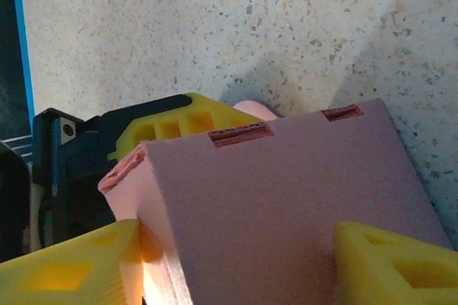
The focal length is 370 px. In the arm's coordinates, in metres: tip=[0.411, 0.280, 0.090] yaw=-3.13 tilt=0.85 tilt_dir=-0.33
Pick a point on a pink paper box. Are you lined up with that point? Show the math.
Pink paper box: at (239, 206)
Where the gripper would land if it went straight down: (240, 239)
Gap right in the picture ~ 0.001 m
Gap up in the picture ~ 0.010 m
Picture right, in the arm's axes = (cos(yaw), sin(yaw)) = (cos(-3.13), sin(-3.13)) = (-1.000, -0.012)
Picture up, in the arm's axes = (-sin(yaw), cos(yaw)) = (0.012, -1.000)
Move = gap right * picture right + gap up * picture up = 0.001 * (-1.000, -0.012) + 0.010 * (0.012, -1.000) = (-0.001, -0.010) m
Target = tip + move = (0.411, 0.280) + (-0.001, -0.010) = (0.410, 0.270) m
Distance to move = sqrt((-0.001)**2 + (-0.010)**2) = 0.010 m
Lined up (within 0.02 m)? 0.010 < 0.02, so yes
